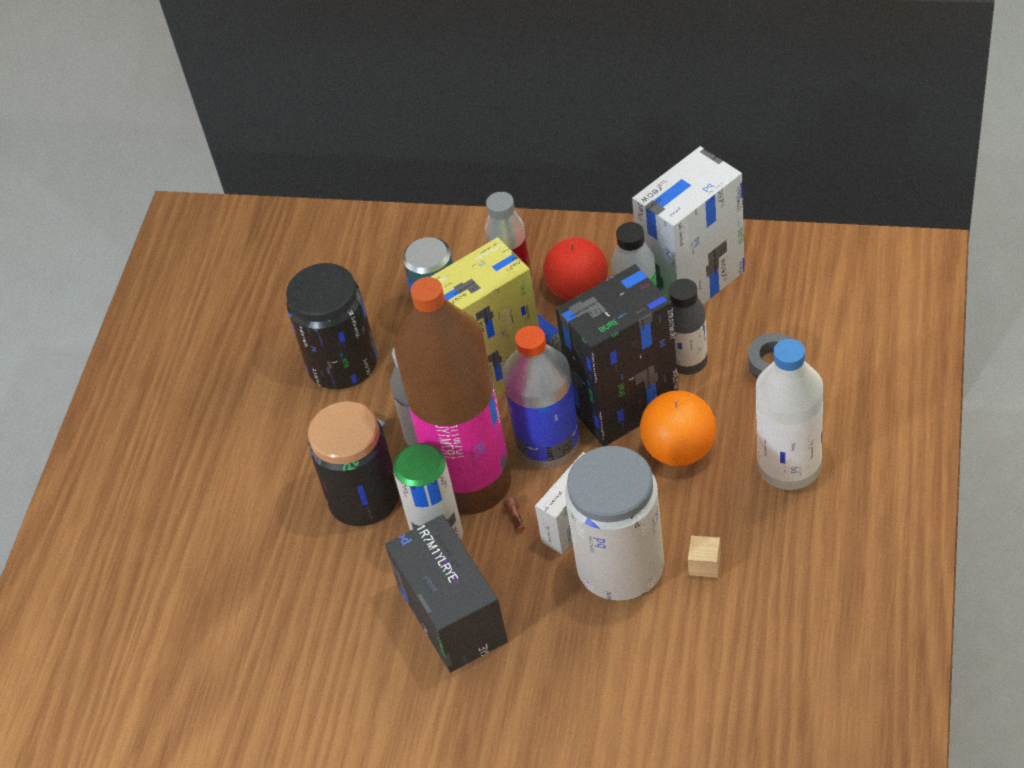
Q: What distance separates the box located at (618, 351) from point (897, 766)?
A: approximately 1.6 ft
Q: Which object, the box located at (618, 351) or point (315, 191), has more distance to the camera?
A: point (315, 191)
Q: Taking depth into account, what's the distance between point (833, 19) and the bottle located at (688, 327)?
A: approximately 1.5 ft
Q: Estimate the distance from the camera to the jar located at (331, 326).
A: approximately 6.6 ft
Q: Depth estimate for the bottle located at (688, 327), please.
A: approximately 6.5 ft
